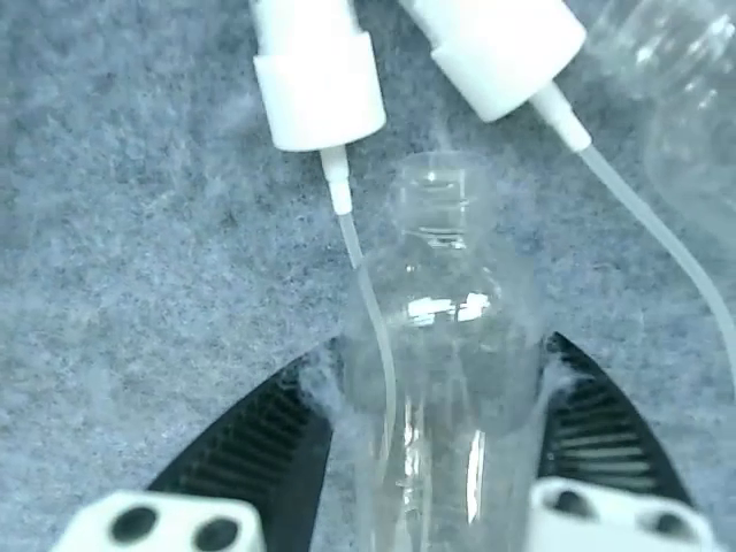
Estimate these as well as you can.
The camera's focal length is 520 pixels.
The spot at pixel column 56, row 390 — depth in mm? 149 mm.
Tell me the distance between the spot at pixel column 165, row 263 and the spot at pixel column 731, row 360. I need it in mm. 145 mm.
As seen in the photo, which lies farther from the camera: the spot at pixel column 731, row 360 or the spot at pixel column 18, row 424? The spot at pixel column 18, row 424.
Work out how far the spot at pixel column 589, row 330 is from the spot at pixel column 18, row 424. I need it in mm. 165 mm.
